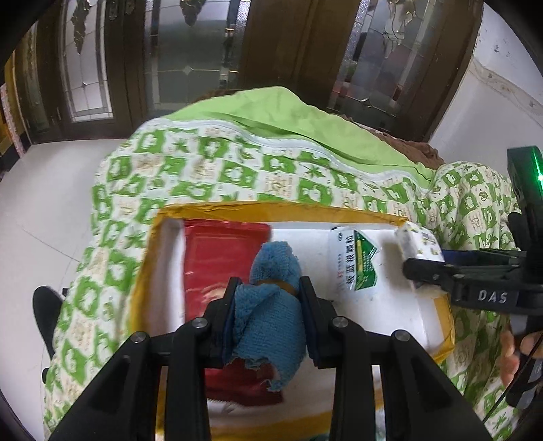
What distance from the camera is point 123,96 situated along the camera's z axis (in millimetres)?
776

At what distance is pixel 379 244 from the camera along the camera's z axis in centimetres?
24.1

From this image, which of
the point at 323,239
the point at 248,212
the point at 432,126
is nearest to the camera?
the point at 248,212

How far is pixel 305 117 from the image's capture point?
319mm

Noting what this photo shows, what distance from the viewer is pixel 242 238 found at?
7.49 inches

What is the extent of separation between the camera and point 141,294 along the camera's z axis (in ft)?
0.41

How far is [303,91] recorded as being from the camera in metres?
0.77

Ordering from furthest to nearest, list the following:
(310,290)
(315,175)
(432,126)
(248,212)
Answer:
1. (432,126)
2. (315,175)
3. (248,212)
4. (310,290)

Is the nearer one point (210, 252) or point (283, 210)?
point (210, 252)

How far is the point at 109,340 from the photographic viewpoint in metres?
0.12

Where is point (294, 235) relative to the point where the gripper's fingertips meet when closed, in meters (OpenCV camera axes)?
(0.026, -0.027, 0.091)

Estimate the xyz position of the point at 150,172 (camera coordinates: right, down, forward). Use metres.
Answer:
(-0.154, -0.071, 0.229)

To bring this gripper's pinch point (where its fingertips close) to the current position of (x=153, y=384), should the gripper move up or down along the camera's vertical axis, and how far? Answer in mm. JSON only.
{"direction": "down", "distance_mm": 20}

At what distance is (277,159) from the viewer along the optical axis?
0.27 meters

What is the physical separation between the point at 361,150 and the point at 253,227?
25.1 cm

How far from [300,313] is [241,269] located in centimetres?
8.5

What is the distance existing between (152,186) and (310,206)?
183 mm

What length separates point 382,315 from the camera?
0.19 meters

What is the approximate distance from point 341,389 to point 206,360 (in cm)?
4.7

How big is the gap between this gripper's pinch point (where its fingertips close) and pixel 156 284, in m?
0.10

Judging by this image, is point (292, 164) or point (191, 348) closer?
point (191, 348)

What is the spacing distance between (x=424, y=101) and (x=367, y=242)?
1.00m

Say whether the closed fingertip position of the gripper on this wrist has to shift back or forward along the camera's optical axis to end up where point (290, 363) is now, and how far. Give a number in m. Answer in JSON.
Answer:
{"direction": "back", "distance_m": 0.055}

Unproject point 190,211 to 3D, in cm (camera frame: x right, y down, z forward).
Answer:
(-7.3, -1.6, 18.0)

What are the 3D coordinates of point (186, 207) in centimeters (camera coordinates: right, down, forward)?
(-7.5, -1.8, 17.5)

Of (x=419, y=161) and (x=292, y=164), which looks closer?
(x=292, y=164)

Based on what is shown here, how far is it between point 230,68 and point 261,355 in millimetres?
1009
